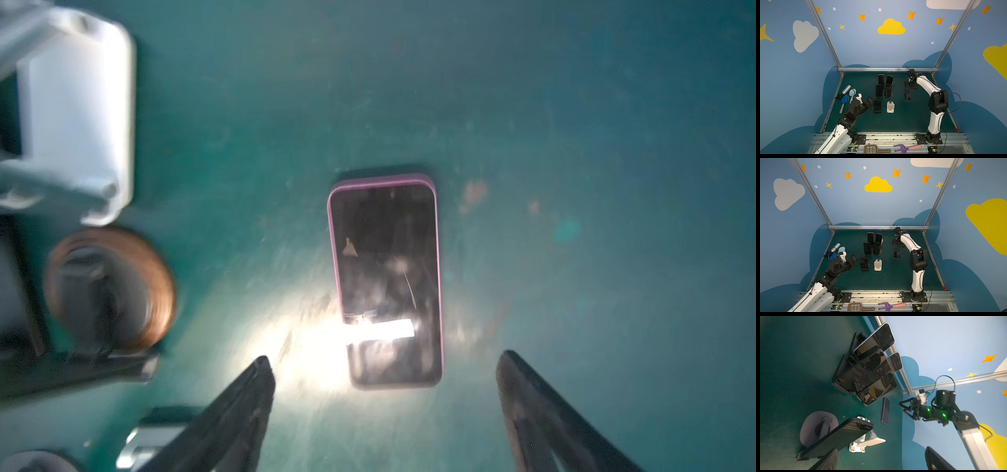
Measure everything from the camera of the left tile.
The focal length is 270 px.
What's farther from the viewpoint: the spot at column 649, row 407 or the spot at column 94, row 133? Of the spot at column 649, row 407 and the spot at column 94, row 133, the more remote from the camera is the spot at column 649, row 407.
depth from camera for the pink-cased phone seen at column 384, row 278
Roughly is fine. The depth of the pink-cased phone seen at column 384, row 278 is 19 centimetres.
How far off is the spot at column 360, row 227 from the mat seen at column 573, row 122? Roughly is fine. The direct distance between the mat seen at column 573, row 122 and the spot at column 360, row 227 works out to 15 centimetres.
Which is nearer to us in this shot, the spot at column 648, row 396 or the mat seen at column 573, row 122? Comparing how far the spot at column 648, row 396 and the mat seen at column 573, row 122 are from the camera, the nearer is the mat seen at column 573, row 122.
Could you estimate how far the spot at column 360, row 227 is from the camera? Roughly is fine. The spot at column 360, row 227 lies at roughly 18 centimetres from the camera.
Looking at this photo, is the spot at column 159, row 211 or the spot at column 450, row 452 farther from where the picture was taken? Of the pair the spot at column 159, row 211 and the spot at column 450, row 452, the one farther out is the spot at column 450, row 452.
